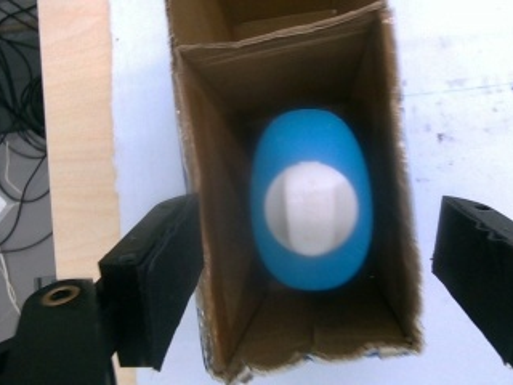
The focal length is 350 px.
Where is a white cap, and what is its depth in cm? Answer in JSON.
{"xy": [310, 199], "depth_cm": 11.5}
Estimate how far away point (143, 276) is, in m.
0.068
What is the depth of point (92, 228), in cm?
35.7
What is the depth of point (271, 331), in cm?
19.6
